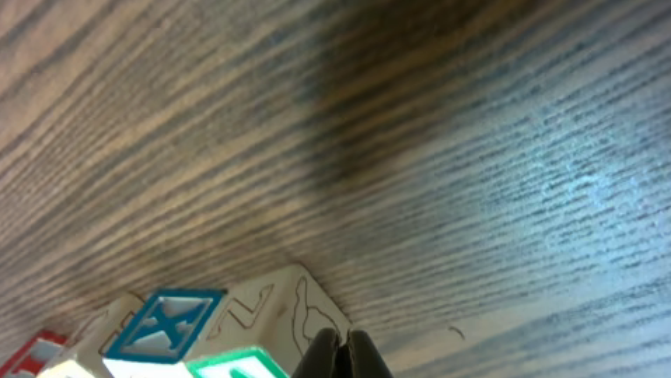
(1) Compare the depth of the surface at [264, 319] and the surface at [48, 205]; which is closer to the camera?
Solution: surface at [264, 319]
